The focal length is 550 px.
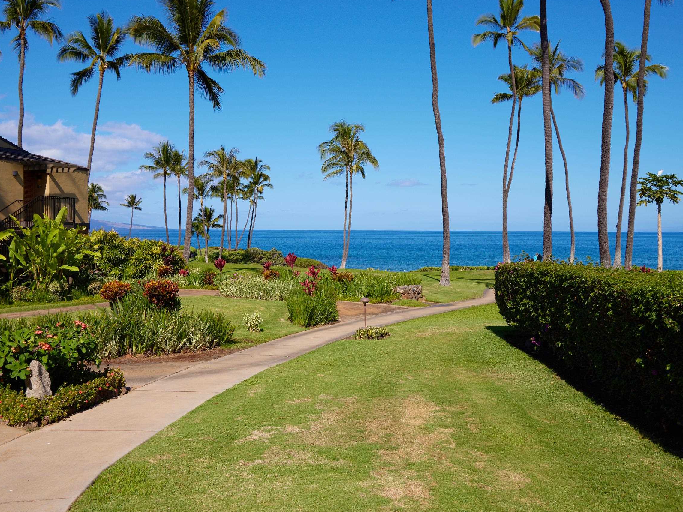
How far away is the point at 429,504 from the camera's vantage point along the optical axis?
4.89 m

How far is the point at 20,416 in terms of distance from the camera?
6.80 m

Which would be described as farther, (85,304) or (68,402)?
(85,304)

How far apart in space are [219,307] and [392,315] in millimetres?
5969

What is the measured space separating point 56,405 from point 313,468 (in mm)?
3770

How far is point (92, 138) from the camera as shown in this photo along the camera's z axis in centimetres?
4046

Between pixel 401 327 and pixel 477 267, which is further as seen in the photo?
pixel 477 267

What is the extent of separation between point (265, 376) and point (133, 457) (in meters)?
4.00

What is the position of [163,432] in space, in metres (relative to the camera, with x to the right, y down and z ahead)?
(-2.17, 2.14, 6.68)

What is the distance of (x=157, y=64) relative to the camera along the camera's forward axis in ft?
101

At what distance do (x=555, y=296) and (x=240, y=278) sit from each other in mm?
14922

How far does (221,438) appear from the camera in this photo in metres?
6.39

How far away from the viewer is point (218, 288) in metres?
22.1

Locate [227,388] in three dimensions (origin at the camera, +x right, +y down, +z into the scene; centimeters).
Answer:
(-187, 216, 898)

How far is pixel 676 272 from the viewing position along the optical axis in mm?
10665

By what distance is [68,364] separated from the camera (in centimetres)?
788

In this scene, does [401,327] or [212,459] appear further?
[401,327]

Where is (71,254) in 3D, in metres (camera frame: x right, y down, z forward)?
(-9.25, -0.04, 18.58)

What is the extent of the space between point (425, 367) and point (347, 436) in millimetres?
4003

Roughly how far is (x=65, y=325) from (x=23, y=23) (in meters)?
33.5

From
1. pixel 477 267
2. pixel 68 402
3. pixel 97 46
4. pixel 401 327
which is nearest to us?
pixel 68 402

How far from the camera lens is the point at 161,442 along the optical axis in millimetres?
6245

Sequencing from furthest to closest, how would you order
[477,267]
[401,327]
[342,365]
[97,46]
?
[477,267], [97,46], [401,327], [342,365]
